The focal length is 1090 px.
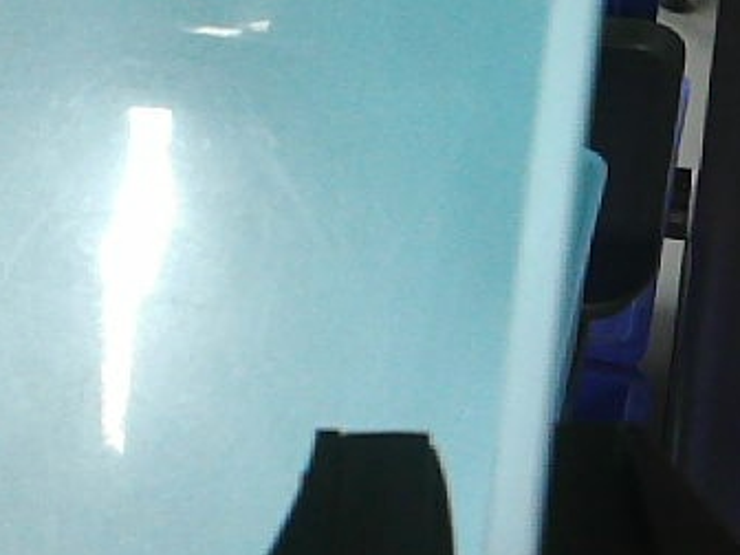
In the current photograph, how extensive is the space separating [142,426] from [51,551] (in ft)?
0.086

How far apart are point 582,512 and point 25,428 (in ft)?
0.469

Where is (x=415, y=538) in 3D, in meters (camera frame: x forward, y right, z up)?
(0.091, 0.004, -0.021)

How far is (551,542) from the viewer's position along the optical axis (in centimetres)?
9.3

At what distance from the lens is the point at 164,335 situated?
21.5 cm

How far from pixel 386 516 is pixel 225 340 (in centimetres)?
12.5

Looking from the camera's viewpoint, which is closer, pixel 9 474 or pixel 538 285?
pixel 538 285

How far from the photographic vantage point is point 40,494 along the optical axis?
0.210 m

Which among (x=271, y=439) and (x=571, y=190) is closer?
(x=571, y=190)

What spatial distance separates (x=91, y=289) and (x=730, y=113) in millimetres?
429

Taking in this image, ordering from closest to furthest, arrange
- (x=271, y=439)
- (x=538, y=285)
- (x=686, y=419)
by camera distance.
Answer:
(x=538, y=285)
(x=271, y=439)
(x=686, y=419)

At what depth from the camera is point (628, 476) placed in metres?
0.100

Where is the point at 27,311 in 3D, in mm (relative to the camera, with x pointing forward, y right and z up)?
(216, -65, -6)

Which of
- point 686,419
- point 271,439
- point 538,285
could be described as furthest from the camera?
point 686,419

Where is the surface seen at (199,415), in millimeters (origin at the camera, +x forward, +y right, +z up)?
(212, -32, -26)

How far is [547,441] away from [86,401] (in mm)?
131

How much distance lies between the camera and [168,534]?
207 millimetres

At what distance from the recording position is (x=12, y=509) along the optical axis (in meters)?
0.210

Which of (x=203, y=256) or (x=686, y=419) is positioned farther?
(x=686, y=419)

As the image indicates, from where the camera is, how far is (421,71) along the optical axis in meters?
0.227

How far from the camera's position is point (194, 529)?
0.677 feet

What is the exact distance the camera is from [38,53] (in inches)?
8.73
